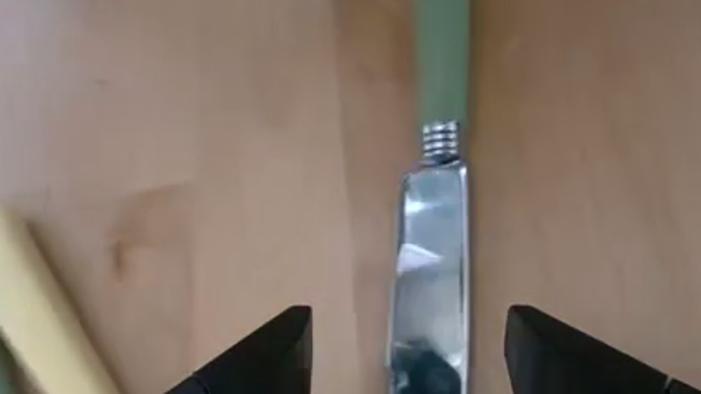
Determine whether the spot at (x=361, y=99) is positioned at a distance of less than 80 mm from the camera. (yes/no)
no
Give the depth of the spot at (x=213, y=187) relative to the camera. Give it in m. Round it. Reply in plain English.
Along the camera's viewing axis, the spot at (x=213, y=187) is 0.15 m out.
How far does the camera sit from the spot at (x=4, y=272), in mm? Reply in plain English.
From the viewpoint of this photo, the spot at (x=4, y=272) is 151 mm away.
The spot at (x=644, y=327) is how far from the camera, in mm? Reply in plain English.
The estimated depth of the spot at (x=644, y=327) from the camera is 106 mm.
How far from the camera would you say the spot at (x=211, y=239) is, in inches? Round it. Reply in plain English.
The spot at (x=211, y=239) is at a depth of 6 in.
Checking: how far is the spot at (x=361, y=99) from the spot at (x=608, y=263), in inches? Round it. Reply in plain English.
A straight line from the spot at (x=361, y=99) to the spot at (x=608, y=263) would be 3 in long.
